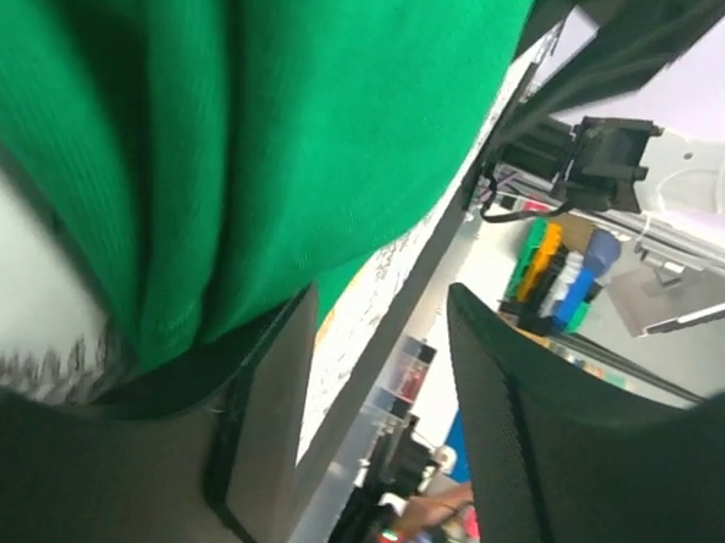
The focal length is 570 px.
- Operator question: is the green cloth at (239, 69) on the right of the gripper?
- No
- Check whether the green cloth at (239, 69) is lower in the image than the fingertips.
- No
